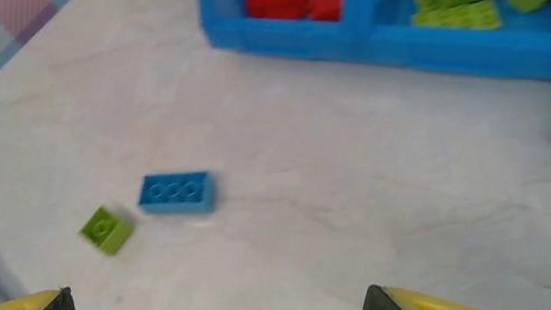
width of the blue lego @ (185, 193):
0.037 meters
the lime green lego @ (106, 229) width estimate:
0.038 meters
depth of the blue lego @ (185, 193):
0.374 meters
